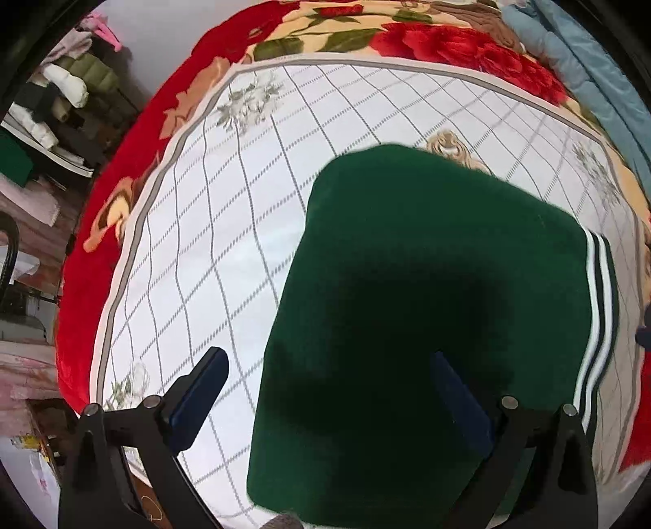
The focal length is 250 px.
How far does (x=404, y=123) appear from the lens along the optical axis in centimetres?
25.2

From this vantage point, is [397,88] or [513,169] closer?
[513,169]

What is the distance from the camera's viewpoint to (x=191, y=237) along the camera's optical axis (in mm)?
260

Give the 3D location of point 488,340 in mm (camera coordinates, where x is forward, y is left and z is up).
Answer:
(118, -93, -38)

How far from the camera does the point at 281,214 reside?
0.804 feet

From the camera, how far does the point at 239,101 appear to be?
32.1cm

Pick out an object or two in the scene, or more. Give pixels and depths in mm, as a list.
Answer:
- bed [212, 228]: 257 mm

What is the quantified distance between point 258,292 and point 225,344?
0.060m

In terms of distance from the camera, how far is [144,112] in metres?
0.380

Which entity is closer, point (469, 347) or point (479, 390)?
point (479, 390)

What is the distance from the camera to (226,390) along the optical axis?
0.677 ft

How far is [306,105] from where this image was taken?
11.32 inches

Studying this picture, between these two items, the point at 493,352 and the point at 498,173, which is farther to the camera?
the point at 498,173

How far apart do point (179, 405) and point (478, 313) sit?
14.8 centimetres

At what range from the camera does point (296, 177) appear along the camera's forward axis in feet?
0.833

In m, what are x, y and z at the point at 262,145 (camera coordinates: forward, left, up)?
(0.278, 0.079, 0.162)

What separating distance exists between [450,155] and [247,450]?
1.196ft

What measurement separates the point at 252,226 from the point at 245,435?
207 millimetres
